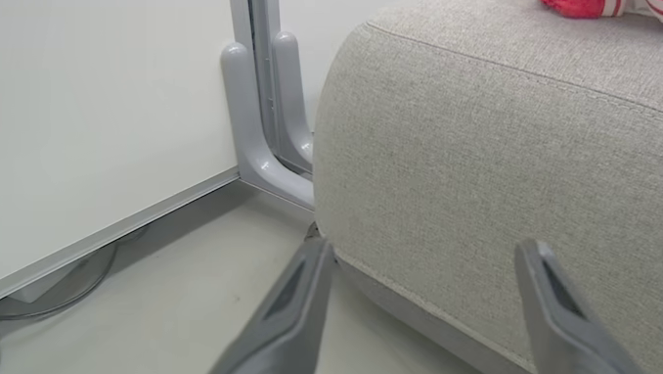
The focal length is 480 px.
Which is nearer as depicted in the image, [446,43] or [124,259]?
[446,43]

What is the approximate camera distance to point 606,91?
261 millimetres

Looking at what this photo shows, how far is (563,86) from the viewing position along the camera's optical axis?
0.910 feet

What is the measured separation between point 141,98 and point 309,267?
1.726ft

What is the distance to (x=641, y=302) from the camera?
253 millimetres

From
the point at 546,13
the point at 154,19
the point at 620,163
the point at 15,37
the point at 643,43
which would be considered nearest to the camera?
the point at 620,163

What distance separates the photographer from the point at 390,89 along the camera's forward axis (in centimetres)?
36.2

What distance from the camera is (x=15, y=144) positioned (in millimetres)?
500

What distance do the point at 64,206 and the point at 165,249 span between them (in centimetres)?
15.7

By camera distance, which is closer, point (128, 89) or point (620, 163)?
point (620, 163)

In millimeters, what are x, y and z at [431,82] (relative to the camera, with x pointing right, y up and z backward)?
(71, 74, -337)

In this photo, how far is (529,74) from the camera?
0.962 ft

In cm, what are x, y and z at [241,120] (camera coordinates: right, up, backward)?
(-11.4, 8.6, -67.6)

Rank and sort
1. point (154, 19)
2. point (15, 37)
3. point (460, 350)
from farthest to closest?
point (154, 19) > point (15, 37) > point (460, 350)

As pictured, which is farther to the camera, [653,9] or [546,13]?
[546,13]

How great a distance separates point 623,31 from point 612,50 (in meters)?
0.026

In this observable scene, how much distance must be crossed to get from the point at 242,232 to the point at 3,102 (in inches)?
12.13

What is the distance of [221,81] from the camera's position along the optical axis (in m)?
0.638

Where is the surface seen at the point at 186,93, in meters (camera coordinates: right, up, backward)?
(-0.162, 0.107, -0.608)

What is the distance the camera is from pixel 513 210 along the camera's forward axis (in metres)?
0.302

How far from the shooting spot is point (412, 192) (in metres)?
0.366

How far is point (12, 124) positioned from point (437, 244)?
39.7 cm

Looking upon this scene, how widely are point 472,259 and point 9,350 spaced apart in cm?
49.9
